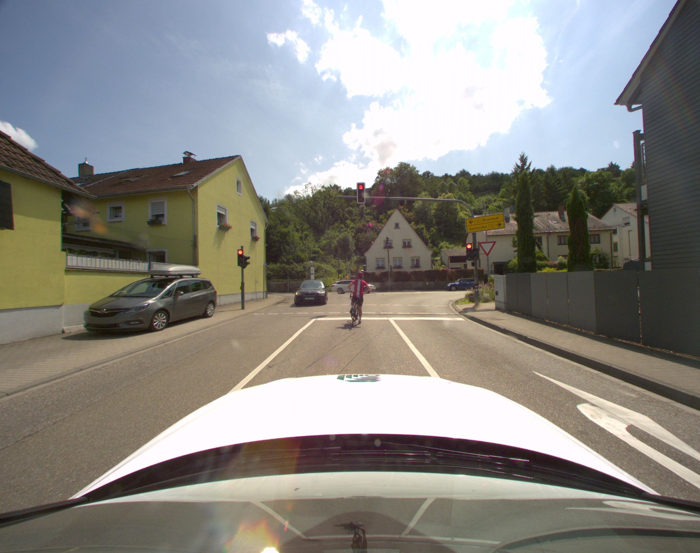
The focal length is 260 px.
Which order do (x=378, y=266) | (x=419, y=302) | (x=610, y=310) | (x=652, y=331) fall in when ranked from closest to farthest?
(x=652, y=331) < (x=610, y=310) < (x=419, y=302) < (x=378, y=266)

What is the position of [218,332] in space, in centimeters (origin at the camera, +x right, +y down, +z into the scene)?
(-410, 170, 789)

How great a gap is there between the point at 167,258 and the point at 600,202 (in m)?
109

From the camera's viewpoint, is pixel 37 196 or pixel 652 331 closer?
pixel 652 331

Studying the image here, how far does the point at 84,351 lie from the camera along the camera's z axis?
5.89 meters

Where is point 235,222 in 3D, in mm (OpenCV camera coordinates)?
(-7725, -3371, 16937)

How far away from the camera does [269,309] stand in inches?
543

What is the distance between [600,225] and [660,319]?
4343 cm

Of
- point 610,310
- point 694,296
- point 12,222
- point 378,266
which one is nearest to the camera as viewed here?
point 694,296

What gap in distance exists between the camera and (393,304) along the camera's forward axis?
1421cm

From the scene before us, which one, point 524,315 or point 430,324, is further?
point 524,315

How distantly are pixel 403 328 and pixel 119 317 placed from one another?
7.90 metres

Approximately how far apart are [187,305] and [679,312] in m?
12.5

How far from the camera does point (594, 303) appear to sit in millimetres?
6012

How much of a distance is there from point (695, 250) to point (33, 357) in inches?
608

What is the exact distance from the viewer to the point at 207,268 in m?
14.0

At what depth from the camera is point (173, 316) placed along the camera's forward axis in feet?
28.8

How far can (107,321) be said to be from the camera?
7179 mm

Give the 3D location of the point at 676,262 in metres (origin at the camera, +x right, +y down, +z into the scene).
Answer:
(8.76, -0.34, 7.13)

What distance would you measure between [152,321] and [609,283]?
11.8 m

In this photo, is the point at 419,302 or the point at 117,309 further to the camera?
the point at 419,302

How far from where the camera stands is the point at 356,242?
69.0 meters

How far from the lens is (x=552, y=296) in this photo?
745 cm
